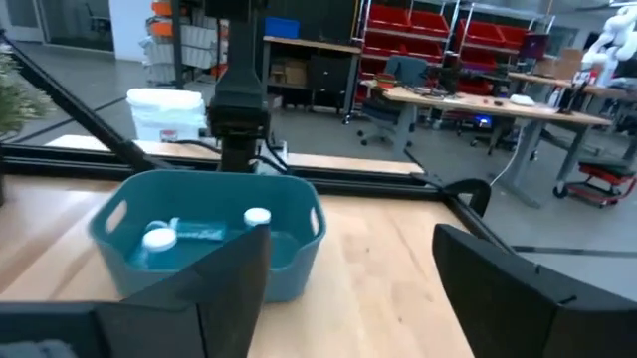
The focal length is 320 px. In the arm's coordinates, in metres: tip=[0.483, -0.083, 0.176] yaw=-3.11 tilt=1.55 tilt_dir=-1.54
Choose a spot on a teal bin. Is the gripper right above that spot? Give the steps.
Teal bin: pixel (204, 197)
Where the gripper would land: below the image
Error right in the image ~ -0.136 m
Error up in the image ~ 0.255 m
Image right, in the arm's axes = (cos(yaw), sin(yaw)) = (cos(-3.11), sin(-3.11)) = (-1.000, -0.032)
Image up, in the arm's axes = (-sin(yaw), cos(yaw)) = (0.032, -1.000)
Move = error right * image right + error up * image up = -0.136 * (-1.000, -0.032) + 0.255 * (0.032, -1.000) = (0.144, -0.251) m
Goal = tip + move = (0.483, -0.083) + (0.144, -0.251) = (0.627, -0.334) m
Length of the move = sqrt(0.144**2 + (-0.251)**2) = 0.289 m
Lined up (within 0.02 m)? 0.289 >= 0.02, so no
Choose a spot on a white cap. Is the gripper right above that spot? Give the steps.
White cap: pixel (257, 214)
Where the gripper would land: below the image
Error right in the image ~ -0.064 m
Error up in the image ~ 0.207 m
Image right, in the arm's axes = (cos(yaw), sin(yaw)) = (cos(-3.11), sin(-3.11)) = (-1.000, -0.032)
Image up, in the arm's axes = (-sin(yaw), cos(yaw)) = (0.032, -1.000)
Move = error right * image right + error up * image up = -0.064 * (-1.000, -0.032) + 0.207 * (0.032, -1.000) = (0.071, -0.205) m
Goal = tip + move = (0.483, -0.083) + (0.071, -0.205) = (0.554, -0.288) m
Length of the move = sqrt(0.071**2 + (-0.205)**2) = 0.217 m
Lined up (within 0.02 m)? 0.217 >= 0.02, so no
